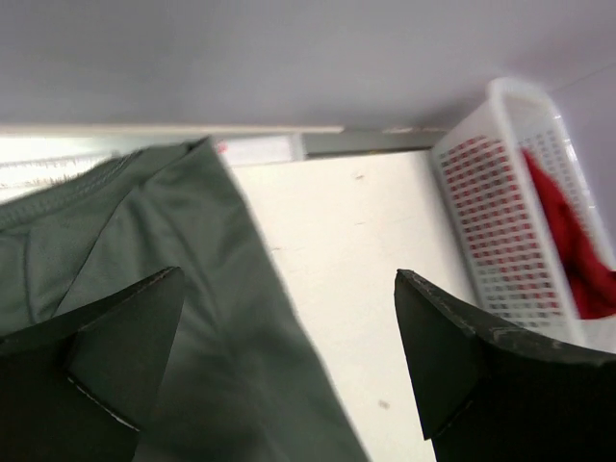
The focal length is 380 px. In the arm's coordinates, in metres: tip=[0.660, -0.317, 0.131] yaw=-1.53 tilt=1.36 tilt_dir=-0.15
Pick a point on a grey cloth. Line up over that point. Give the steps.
Grey cloth: pixel (193, 319)
Where the gripper would land: (178, 315)
Error right in the picture ≈ 0.010 m
Error up in the picture ≈ 0.000 m
Picture right, in the arm's axes = (cos(yaw), sin(yaw)) = (cos(-1.53), sin(-1.53)) = (0.041, -0.999)
Picture up, in the arm's axes = (-sin(yaw), cos(yaw)) = (0.999, 0.041)
Move = error right × picture right + error up × picture up = 0.010 × (0.041, -0.999) + 0.000 × (0.999, 0.041) = (0.000, -0.010) m
New position = tip + move = (0.660, -0.317) + (0.000, -0.010) = (0.660, -0.327) m
Length of the move = √(0.000² + (-0.010)²) = 0.010 m
Lined up already (within 0.02 m)? 0.010 < 0.02, so yes
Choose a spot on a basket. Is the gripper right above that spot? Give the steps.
Basket: pixel (481, 221)
Where the gripper would land: (178, 315)
Error right in the picture ≈ 0.315 m
Error up in the picture ≈ 0.137 m
Picture right, in the arm's axes = (cos(yaw), sin(yaw)) = (cos(-1.53), sin(-1.53)) = (0.041, -0.999)
Picture up, in the arm's axes = (-sin(yaw), cos(yaw)) = (0.999, 0.041)
Move = error right × picture right + error up × picture up = 0.315 × (0.041, -0.999) + 0.137 × (0.999, 0.041) = (0.150, -0.309) m
New position = tip + move = (0.660, -0.317) + (0.150, -0.309) = (0.810, -0.626) m
Length of the move = √(0.150² + (-0.309)²) = 0.343 m
Lined up (within 0.02 m)? 0.343 ≥ 0.02, so no
